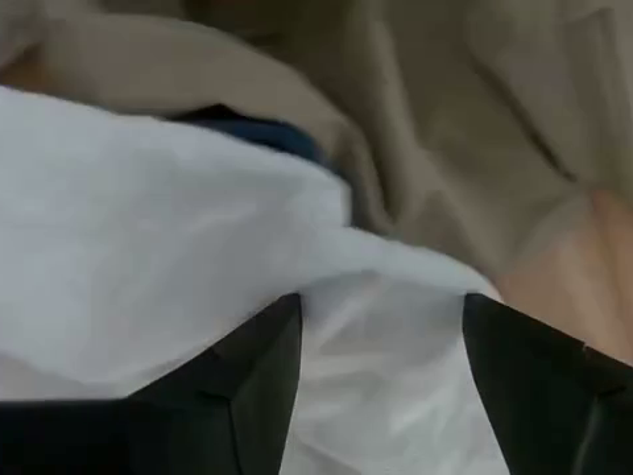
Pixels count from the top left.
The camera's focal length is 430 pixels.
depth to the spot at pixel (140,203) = 4.8in
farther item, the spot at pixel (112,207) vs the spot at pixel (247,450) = the spot at pixel (112,207)
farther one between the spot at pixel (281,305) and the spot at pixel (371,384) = the spot at pixel (371,384)
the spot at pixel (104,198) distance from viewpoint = 4.8in
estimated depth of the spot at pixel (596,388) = 2.3in
